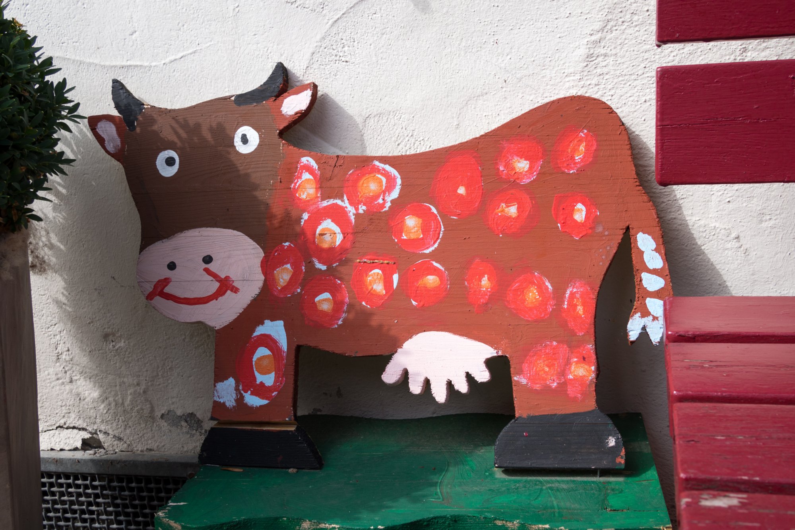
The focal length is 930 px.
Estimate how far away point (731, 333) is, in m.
0.704
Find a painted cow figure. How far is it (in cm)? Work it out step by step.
Position in the image: (391, 258)
Edges: (140, 222), (661, 302)
Apparent span = sqrt((661 - 140)^2 + (302 - 222)^2) = 527 px
Real span: about 61.0 cm
Distance = focal length * real span / apparent span = 930 * 61.0 / 527 = 107.6 cm
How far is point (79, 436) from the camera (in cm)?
127.5
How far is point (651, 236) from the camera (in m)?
1.017
